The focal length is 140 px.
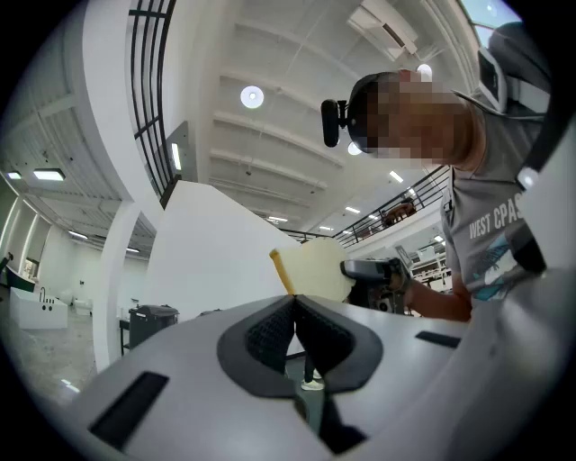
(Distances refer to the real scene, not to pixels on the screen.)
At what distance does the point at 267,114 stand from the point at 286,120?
64.4 cm

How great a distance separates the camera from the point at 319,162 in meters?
5.268

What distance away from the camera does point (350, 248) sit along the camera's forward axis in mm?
4809

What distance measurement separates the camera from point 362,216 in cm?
779.7

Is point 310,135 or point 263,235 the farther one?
point 310,135

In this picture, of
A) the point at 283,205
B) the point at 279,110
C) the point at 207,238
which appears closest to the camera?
the point at 207,238

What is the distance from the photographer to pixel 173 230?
2.091 meters

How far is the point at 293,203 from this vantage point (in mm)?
7359

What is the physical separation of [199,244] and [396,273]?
2.762 metres

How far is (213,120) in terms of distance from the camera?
344.8cm

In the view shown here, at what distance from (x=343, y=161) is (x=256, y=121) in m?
3.696

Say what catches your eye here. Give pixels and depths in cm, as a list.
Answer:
- bread [318,271]: 19.5 cm

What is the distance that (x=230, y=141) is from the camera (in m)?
4.259

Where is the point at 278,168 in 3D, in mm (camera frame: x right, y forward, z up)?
(-466, 5371, 2522)

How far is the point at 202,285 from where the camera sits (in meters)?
1.977

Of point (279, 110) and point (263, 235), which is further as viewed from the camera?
point (279, 110)

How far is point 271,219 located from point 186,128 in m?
5.955

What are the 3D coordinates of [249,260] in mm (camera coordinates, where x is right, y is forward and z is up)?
(-782, 2562, -617)
